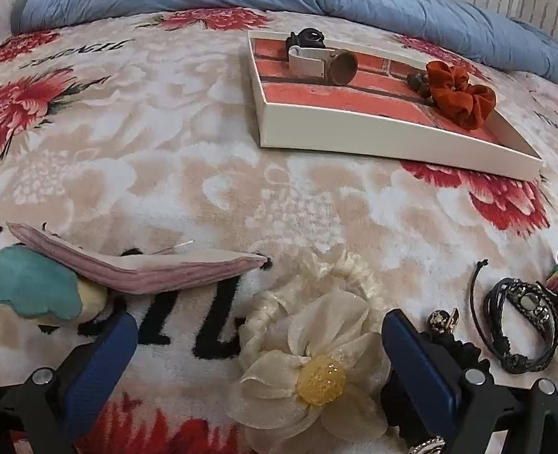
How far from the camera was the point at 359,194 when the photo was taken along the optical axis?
0.647 feet

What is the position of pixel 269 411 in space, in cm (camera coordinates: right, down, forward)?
(-0.2, 6.8, 9.5)

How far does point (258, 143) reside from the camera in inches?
8.38

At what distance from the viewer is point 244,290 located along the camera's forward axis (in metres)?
0.14

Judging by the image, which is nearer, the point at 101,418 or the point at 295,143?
the point at 101,418

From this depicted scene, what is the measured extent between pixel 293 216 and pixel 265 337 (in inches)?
3.16

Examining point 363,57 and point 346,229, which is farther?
point 363,57

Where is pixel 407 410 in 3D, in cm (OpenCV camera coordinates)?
(5.2, 7.1, 9.3)

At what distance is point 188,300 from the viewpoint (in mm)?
132

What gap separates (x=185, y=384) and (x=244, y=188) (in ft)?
0.39

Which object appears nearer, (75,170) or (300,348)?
(300,348)

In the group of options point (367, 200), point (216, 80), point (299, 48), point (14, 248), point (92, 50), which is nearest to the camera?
point (14, 248)

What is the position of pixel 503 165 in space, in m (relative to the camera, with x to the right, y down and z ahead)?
(0.230, -0.063, 0.238)

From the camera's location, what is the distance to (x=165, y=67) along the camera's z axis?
304 millimetres

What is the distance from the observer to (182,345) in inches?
4.63

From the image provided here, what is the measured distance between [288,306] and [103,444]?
0.10 m

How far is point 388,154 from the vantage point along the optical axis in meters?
0.22

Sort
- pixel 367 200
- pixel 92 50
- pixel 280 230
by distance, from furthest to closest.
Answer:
pixel 92 50 > pixel 367 200 > pixel 280 230

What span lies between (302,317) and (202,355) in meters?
0.05

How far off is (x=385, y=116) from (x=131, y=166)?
0.779 feet

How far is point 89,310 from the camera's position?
102 mm

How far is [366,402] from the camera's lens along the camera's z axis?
0.322 feet
